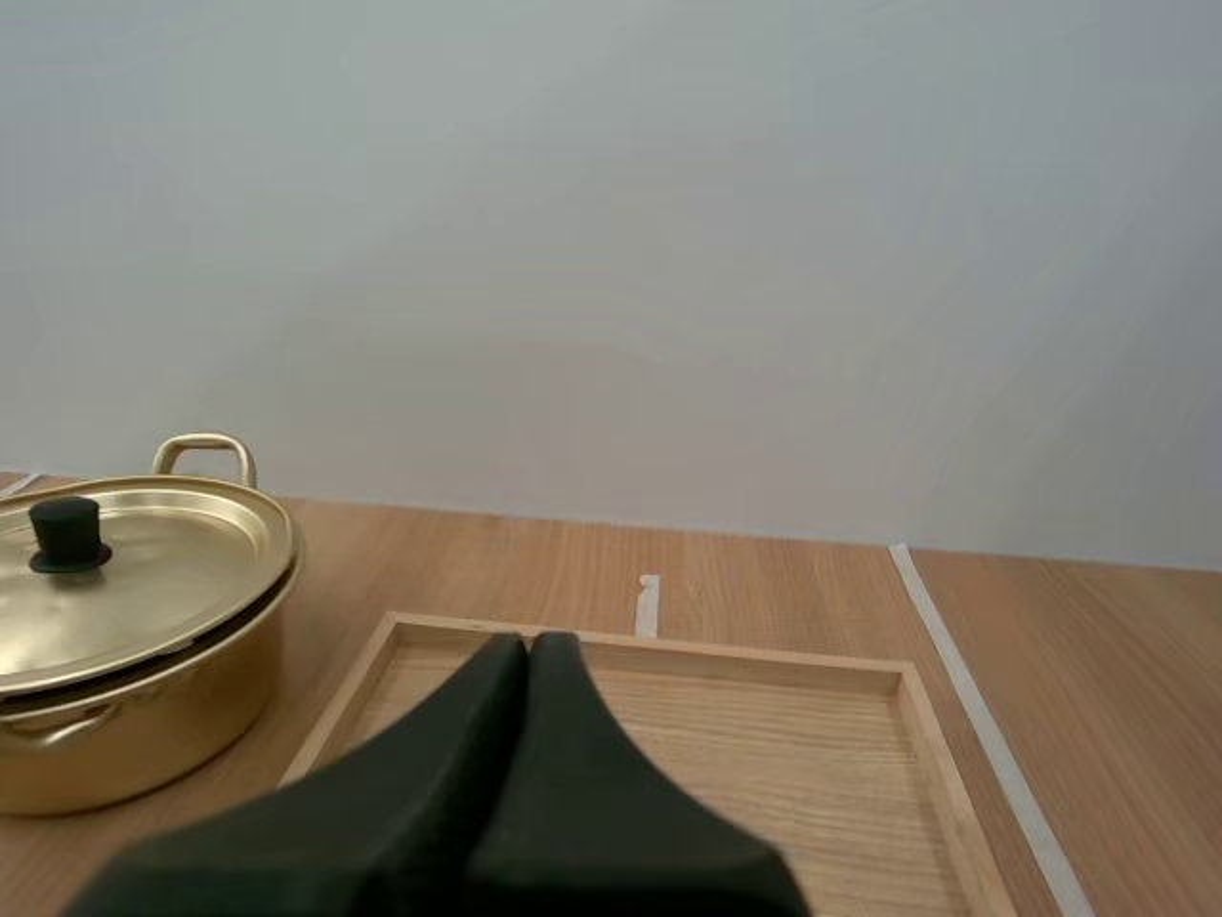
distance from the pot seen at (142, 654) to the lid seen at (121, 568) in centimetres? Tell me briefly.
They're about 6.7 cm apart.
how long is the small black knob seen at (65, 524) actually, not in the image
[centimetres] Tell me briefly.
3.0 cm or so.
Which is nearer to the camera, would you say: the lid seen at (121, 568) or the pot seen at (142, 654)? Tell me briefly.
Pretty sure it's the pot.
